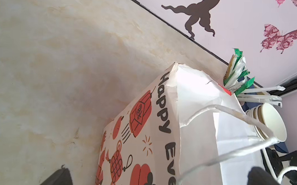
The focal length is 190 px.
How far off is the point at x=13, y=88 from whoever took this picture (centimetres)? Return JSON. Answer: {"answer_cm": 35.0}
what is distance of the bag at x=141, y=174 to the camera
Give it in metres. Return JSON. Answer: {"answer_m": 0.217}
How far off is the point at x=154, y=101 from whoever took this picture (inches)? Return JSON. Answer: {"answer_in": 8.5}
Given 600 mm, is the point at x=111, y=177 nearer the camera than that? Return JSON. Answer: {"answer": true}
